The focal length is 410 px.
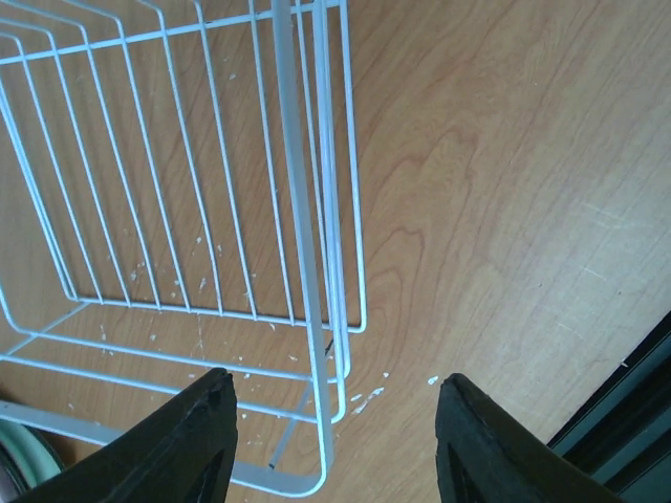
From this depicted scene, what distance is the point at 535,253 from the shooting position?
0.224 m

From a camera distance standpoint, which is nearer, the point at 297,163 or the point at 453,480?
the point at 453,480

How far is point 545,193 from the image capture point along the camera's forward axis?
0.214 m

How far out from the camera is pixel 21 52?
30.4 centimetres

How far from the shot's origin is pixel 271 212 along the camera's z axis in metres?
0.274

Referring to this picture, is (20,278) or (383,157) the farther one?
(20,278)

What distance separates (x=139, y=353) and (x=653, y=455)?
14.54 inches

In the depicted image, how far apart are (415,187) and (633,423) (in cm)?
18.4

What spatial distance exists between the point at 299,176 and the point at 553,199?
0.146m

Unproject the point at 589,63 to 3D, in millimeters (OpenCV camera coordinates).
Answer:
(120, -88, 191)

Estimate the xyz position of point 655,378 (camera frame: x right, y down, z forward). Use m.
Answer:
(0.175, 0.071, 0.222)

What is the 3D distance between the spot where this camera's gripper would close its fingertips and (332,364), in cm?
20.2

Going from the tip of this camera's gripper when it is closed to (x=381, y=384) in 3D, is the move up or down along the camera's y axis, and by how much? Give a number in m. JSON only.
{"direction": "down", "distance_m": 0.060}

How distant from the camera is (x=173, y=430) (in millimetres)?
67

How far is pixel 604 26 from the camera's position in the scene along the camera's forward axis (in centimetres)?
18.6

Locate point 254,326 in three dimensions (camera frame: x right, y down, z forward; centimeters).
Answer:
(-6.0, 5.8, 30.7)

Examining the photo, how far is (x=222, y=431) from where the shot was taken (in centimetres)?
9.1

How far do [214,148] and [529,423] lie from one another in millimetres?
270

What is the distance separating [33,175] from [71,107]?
0.259 feet

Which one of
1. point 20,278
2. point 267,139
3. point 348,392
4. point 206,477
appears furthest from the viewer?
point 20,278

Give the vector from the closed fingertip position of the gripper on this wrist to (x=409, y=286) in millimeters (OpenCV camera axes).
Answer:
(45, -10, 160)

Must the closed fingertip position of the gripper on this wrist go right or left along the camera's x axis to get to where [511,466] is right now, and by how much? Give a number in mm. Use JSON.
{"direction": "right", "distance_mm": 25}

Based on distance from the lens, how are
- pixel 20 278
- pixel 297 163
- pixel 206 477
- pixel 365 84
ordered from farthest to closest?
1. pixel 20 278
2. pixel 365 84
3. pixel 297 163
4. pixel 206 477

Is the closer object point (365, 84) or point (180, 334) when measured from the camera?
point (365, 84)

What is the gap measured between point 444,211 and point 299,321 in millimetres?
126

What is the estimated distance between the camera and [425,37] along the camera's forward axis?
0.696 feet

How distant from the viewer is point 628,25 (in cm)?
18.3
